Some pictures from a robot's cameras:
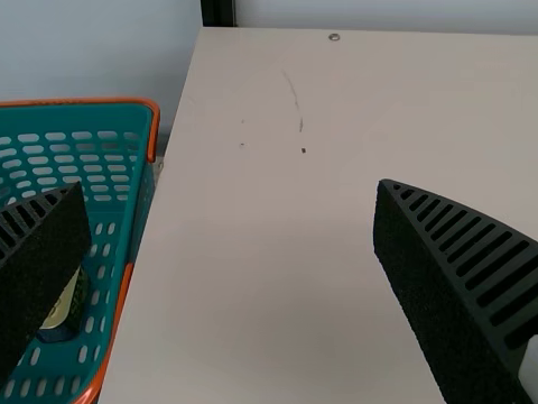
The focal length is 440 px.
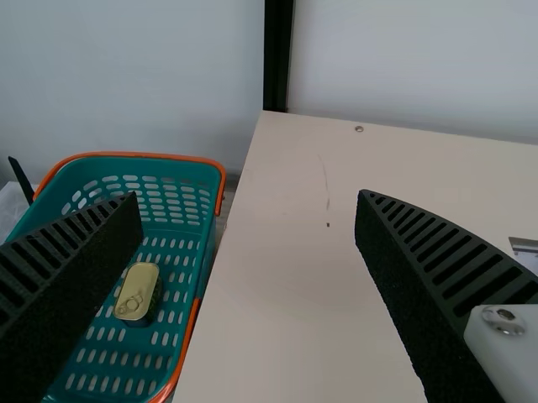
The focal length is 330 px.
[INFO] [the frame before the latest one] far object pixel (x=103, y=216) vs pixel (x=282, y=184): pixel (x=103, y=216)
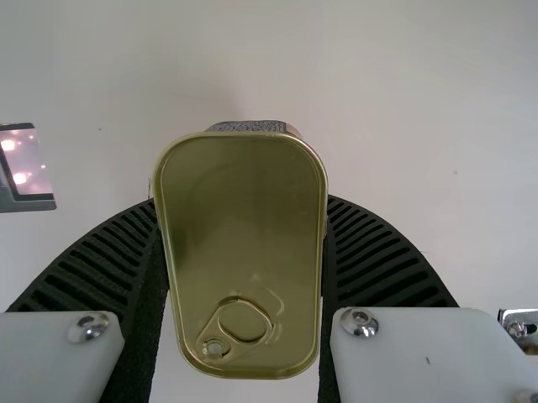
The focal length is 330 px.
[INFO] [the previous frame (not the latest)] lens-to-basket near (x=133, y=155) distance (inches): 22.0
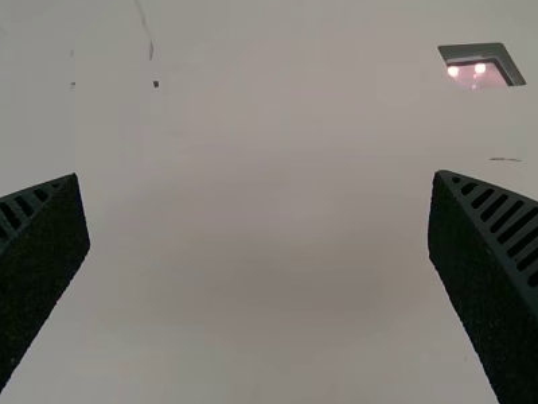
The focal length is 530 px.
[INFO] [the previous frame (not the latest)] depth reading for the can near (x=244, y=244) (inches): 4.3
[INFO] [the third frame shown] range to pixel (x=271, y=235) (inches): 4.3
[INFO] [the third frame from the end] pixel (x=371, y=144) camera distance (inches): 20.5
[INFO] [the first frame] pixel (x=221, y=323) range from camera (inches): 12.0
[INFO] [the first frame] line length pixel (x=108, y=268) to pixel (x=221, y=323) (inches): 13.3
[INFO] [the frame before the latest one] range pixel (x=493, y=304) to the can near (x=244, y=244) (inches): 8.7
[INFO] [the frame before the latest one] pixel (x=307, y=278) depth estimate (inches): 4.4
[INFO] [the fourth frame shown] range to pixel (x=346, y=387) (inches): 11.1
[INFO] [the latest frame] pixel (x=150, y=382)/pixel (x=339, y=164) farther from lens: pixel (x=339, y=164)
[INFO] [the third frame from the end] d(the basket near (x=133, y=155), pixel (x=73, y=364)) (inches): 13.7
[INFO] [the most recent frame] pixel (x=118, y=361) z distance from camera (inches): 11.0
